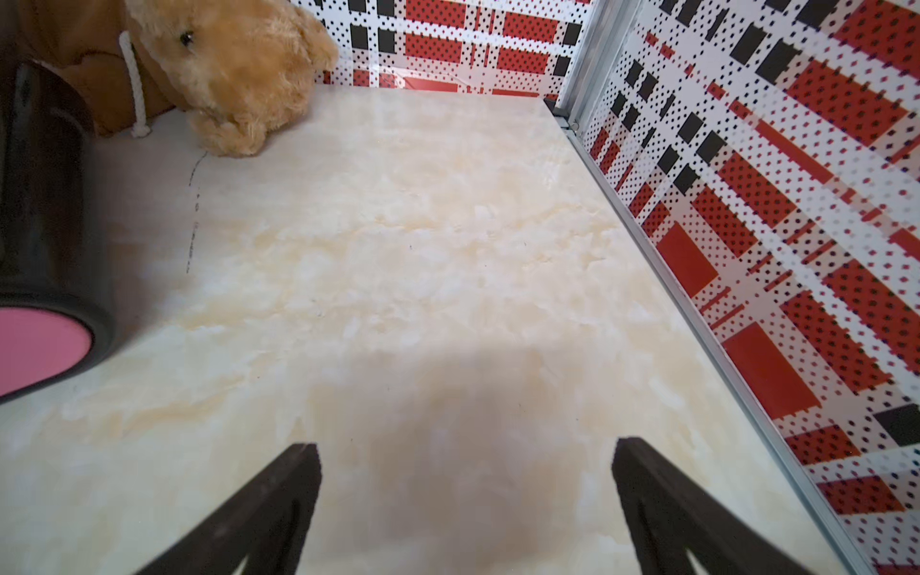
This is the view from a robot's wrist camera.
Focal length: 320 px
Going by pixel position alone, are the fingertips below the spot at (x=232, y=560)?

no

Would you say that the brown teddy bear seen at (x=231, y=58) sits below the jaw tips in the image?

no

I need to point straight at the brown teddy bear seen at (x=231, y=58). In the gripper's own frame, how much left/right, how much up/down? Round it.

left by 18 cm; up by 12 cm

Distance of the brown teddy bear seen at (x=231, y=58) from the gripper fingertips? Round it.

approx. 31 cm

